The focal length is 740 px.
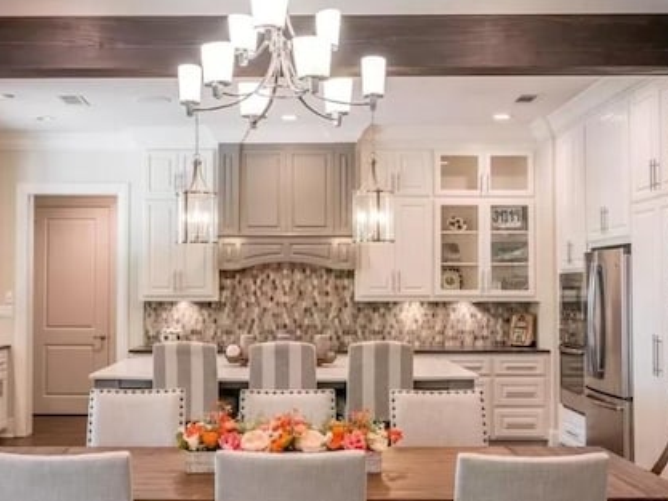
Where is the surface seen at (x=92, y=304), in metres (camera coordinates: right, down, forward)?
(-2.55, 0.57, 7.66)

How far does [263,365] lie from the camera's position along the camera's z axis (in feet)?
13.5

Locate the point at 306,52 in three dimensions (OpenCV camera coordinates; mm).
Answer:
(-98, -698, 2637)

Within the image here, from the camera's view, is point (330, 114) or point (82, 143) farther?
point (82, 143)

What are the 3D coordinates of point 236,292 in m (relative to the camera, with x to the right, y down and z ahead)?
(-0.94, 0.40, 7.07)

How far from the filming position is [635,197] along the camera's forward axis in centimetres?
494

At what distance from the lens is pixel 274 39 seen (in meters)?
2.78

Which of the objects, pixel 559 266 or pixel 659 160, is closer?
pixel 659 160

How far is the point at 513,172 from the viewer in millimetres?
7034

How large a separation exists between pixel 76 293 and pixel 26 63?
4.32 m

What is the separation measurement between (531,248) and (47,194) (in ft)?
14.9

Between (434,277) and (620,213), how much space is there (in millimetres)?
2063

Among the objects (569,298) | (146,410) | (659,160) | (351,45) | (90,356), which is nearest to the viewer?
(146,410)

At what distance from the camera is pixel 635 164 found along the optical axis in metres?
4.96

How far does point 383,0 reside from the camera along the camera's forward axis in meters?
3.89

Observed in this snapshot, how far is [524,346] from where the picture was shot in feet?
22.7

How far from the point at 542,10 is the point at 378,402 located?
7.42 feet

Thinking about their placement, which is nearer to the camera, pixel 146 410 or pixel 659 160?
pixel 146 410

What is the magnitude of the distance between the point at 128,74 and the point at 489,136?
12.9 feet

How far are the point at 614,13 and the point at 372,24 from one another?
1.24 metres

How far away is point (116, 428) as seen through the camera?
324cm

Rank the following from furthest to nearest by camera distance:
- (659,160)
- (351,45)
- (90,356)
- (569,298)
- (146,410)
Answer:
(90,356) > (569,298) > (659,160) > (351,45) > (146,410)

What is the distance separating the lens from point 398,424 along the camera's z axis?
11.0 feet
